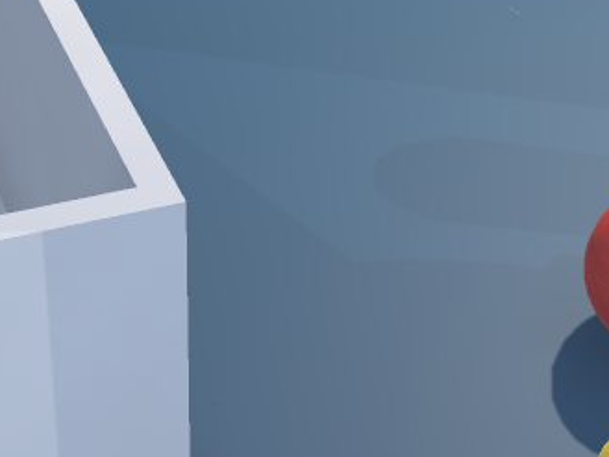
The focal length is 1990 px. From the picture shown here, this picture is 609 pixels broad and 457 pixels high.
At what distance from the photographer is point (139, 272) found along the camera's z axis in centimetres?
65.0

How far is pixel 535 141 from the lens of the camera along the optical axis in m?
0.97

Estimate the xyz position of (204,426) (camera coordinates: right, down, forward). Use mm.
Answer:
(-40, 80, 803)

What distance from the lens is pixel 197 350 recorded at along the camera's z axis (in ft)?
2.75

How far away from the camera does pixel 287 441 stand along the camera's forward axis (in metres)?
0.80

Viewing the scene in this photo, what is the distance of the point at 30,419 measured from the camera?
26.39 inches

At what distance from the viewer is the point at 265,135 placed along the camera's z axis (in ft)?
3.17

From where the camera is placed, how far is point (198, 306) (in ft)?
2.83

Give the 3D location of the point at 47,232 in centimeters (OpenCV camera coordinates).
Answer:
(-8.1, 0.1, 62.6)

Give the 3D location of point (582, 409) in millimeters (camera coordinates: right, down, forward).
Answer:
(113, 74, 817)

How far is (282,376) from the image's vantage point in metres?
0.83

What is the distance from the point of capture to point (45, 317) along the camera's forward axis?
64.6 centimetres
